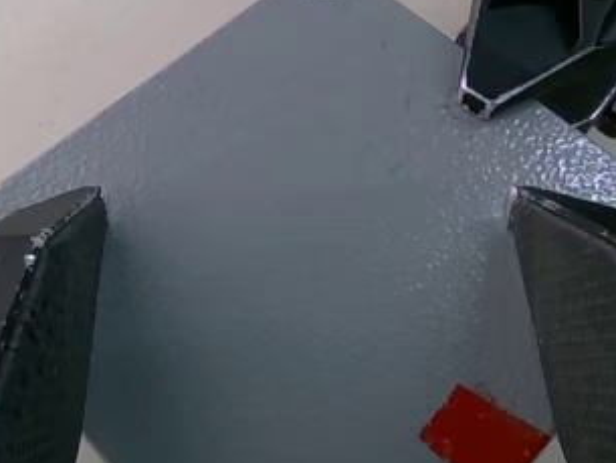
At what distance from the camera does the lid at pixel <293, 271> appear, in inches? ~4.1 inches
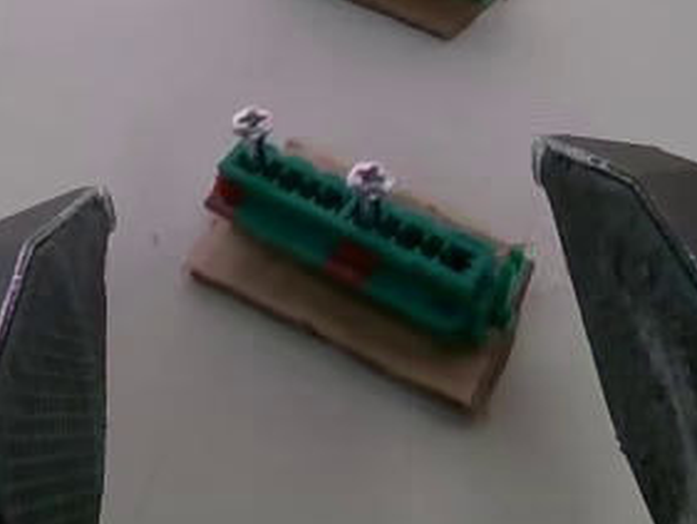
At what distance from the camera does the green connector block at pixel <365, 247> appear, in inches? ~5.5 inches
